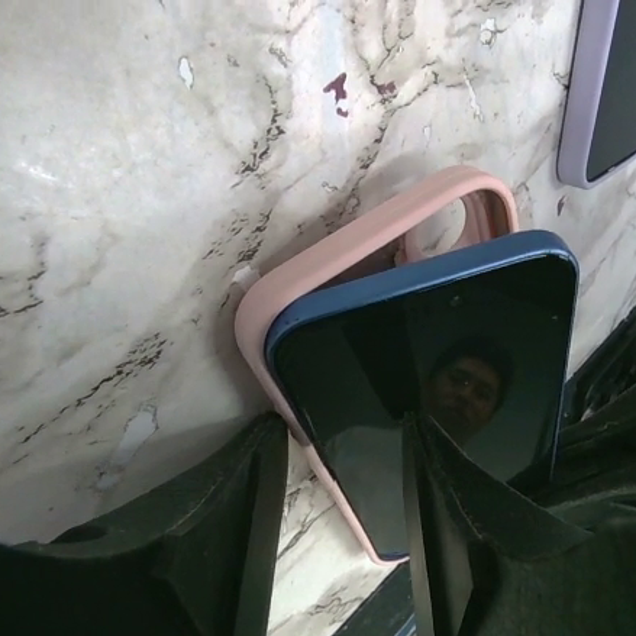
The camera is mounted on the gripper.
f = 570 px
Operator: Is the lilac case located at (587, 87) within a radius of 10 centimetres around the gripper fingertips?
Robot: No
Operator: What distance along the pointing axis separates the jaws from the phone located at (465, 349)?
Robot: Roughly 0.8 centimetres ahead of the tips.
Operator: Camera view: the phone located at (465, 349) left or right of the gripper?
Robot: It's right for the phone located at (465, 349).
